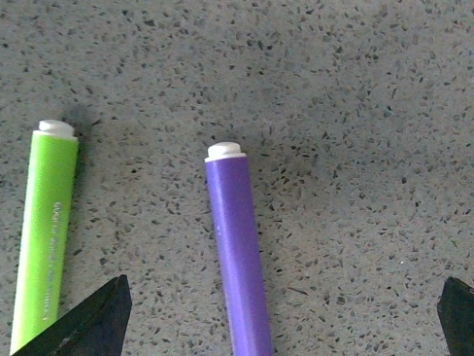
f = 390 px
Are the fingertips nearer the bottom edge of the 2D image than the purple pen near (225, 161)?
yes
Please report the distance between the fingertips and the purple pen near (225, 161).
around 5.3 cm
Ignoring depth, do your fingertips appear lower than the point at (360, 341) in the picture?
no
